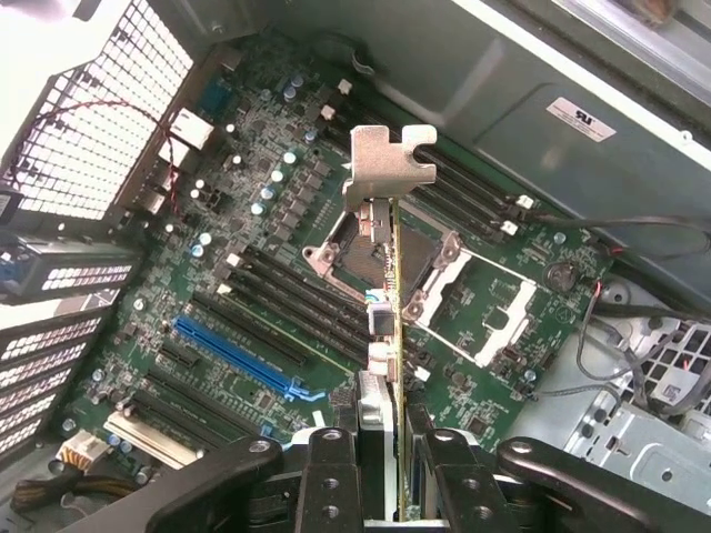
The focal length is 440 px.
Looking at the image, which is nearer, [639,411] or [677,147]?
[677,147]

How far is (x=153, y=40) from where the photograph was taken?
0.219 metres

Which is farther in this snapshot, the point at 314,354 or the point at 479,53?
the point at 314,354

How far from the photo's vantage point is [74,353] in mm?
285

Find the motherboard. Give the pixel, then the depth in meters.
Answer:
[256,222], 0.304 meters

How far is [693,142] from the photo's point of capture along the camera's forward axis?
0.162 meters

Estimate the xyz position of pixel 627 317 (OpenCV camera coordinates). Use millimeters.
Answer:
(209, 34, 332)

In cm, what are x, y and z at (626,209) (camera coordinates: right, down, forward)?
(15.9, -3.7, 25.3)

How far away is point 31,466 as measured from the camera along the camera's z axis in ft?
0.924

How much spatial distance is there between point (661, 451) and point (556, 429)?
100 millimetres

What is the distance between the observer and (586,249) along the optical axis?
31.2 centimetres

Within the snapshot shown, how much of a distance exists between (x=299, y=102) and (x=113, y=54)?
0.418ft

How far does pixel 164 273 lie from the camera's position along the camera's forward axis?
30.5 centimetres

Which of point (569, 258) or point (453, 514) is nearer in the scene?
point (453, 514)

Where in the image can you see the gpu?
[396, 333]

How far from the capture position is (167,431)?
30.8 cm

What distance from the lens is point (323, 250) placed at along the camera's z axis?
298 millimetres

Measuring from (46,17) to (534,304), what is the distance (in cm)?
40.4

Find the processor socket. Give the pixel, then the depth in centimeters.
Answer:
(361, 250), 30.5 centimeters

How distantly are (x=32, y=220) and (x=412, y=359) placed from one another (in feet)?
0.774
